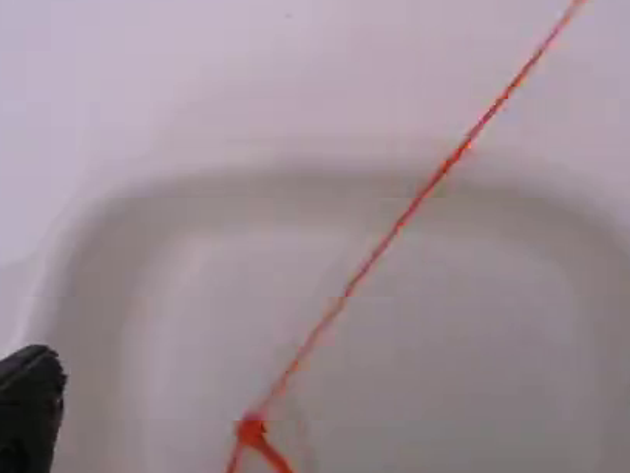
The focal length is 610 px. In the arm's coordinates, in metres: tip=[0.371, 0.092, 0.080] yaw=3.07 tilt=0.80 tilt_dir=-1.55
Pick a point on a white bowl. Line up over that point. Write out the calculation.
White bowl: pixel (164, 203)
Going straight down, the gripper lands at: (386, 375)
Gap right in the picture ≈ -0.071 m
Gap up in the picture ≈ 0.054 m
Picture right, in the arm's axes = (cos(yaw), sin(yaw)) = (cos(3.07), sin(3.07)) = (-0.997, 0.072)
Picture up, in the arm's axes = (-sin(yaw), cos(yaw)) = (-0.072, -0.997)
Move = gap right · picture right + gap up · picture up = -0.071 · (-0.997, 0.072) + 0.054 · (-0.072, -0.997) = (0.067, -0.059) m
Target = tip + move = (0.371, 0.092) + (0.067, -0.059) = (0.438, 0.033) m
Length of the move = √(0.067² + (-0.059)²) = 0.089 m
Already lined up (within 0.02 m)? 0.089 ≥ 0.02, so no
